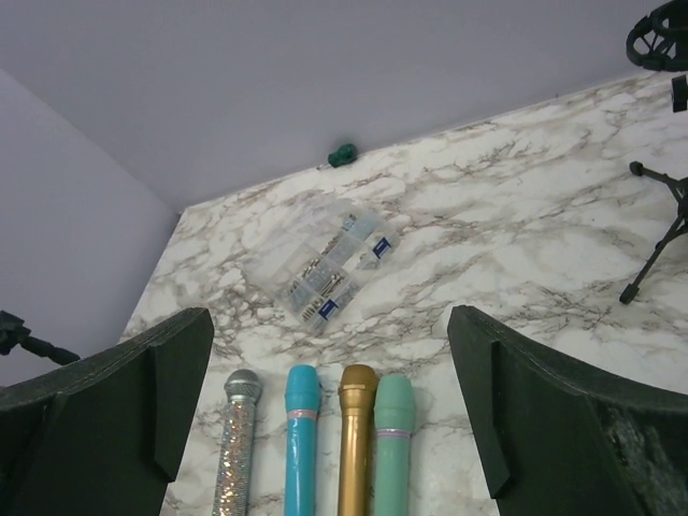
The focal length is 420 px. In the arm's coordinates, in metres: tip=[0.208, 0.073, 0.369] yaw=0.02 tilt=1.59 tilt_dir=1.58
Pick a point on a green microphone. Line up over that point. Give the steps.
Green microphone: at (395, 407)
Going straight down, the gripper lands at: (520, 504)
Offset right in the picture ≈ -0.100 m
Offset up in the picture ≈ 0.098 m
Picture right, in the arm's axes = (cos(yaw), sin(yaw)) = (cos(0.02), sin(0.02)) = (1.000, 0.020)
Picture up, in the arm's axes = (-sin(yaw), cos(yaw)) = (-0.020, 1.000)
Move = offset right × picture right + offset up × picture up = -0.100 × (1.000, 0.020) + 0.098 × (-0.020, 1.000) = (-0.102, 0.096) m
Target = tip + move = (0.208, 0.073) + (-0.102, 0.096) = (0.106, 0.169) m
Distance to move = √((-0.102)² + 0.096²) = 0.140 m
Lined up before the move (within 0.02 m)? 0.140 ≥ 0.02, so no
